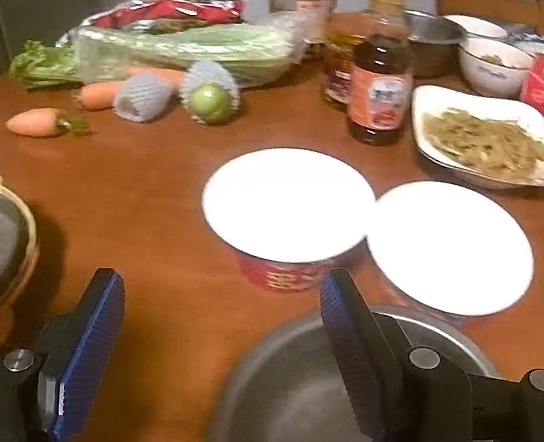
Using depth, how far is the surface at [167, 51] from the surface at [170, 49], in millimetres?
5
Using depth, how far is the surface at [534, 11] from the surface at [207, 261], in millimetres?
1296
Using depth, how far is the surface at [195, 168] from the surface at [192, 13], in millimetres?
247
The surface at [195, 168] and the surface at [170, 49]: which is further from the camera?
surface at [170, 49]
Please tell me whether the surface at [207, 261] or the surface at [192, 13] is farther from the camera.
surface at [192, 13]
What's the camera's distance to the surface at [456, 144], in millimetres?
382
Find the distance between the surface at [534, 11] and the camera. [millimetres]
993
